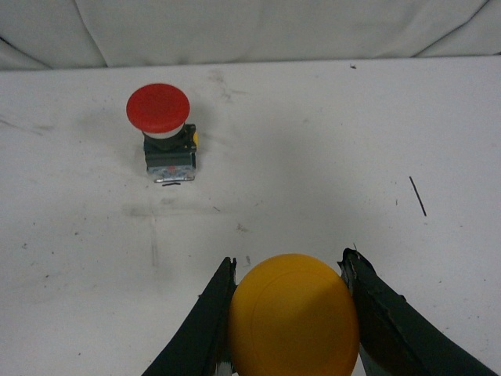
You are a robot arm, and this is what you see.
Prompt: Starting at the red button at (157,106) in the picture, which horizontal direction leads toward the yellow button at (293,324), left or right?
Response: Right.

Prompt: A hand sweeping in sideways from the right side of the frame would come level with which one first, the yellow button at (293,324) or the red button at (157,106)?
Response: The yellow button.

